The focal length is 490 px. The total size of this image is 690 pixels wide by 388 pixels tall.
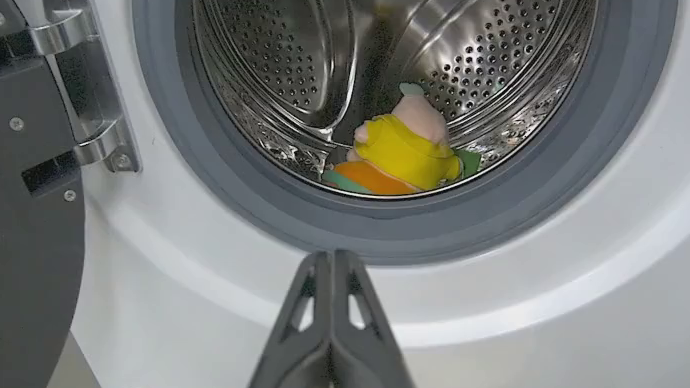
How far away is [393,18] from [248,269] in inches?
13.69

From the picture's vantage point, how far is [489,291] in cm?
41.7

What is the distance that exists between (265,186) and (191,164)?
0.215ft

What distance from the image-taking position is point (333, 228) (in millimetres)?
409

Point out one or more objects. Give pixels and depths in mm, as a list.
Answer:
- doll [402,154]: 532 mm

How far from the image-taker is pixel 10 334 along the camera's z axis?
0.306m

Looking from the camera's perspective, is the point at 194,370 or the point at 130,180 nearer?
the point at 130,180

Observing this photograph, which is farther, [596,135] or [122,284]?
[122,284]

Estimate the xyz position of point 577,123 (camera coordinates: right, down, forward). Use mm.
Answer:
(166, -50, 354)

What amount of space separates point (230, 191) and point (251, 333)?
144 millimetres

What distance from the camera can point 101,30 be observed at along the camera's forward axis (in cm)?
32.6

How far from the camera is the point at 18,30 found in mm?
275

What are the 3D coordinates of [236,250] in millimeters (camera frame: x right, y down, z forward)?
(-96, 50, 417)

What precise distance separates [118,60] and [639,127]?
14.21 inches

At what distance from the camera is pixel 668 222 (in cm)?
35.8

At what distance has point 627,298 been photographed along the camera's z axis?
1.261 feet

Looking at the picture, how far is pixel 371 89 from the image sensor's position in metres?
0.593
